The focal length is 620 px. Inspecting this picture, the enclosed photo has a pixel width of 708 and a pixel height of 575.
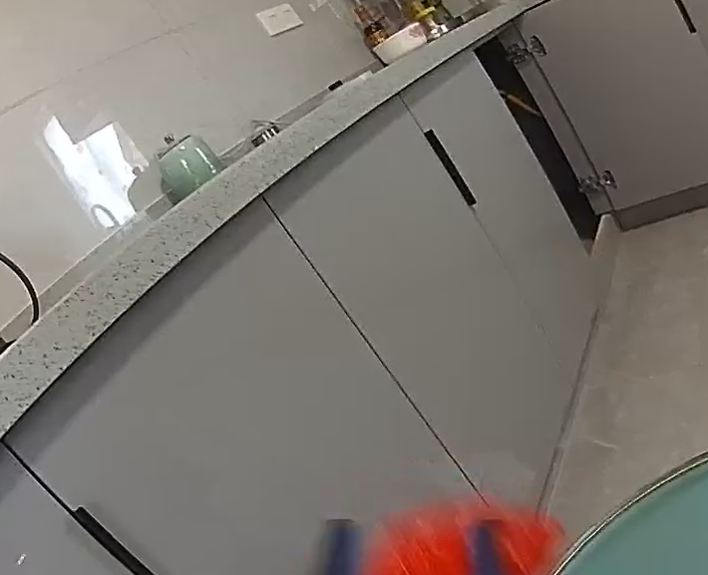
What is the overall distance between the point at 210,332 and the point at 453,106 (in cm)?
71.9

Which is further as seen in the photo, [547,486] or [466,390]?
[547,486]

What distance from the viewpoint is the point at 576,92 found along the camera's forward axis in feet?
5.347

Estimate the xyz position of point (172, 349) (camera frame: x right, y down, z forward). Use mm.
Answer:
(-170, 54, 556)

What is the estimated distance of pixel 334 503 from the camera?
642 mm

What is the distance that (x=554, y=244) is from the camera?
128.3cm

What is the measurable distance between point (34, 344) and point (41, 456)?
8.9 centimetres

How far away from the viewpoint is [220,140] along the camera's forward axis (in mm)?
1471

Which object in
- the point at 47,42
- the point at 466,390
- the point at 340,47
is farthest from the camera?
the point at 340,47

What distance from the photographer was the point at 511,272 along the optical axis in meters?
1.096

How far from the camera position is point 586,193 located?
70.24 inches

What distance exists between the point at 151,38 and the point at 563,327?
1.189m

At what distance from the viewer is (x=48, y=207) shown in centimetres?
109.9

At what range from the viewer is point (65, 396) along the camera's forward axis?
465 millimetres

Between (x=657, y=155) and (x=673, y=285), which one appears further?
(x=657, y=155)

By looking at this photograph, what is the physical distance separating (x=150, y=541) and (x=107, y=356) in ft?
0.539

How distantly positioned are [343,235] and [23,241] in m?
0.661

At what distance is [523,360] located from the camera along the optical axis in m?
1.044

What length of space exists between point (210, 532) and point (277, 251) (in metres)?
0.315

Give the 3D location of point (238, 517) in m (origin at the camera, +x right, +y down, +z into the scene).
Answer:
(-0.113, 0.216, 0.552)

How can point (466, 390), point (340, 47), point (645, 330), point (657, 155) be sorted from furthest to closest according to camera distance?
point (340, 47)
point (657, 155)
point (645, 330)
point (466, 390)

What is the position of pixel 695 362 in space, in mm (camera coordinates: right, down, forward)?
(698, 134, 1120)
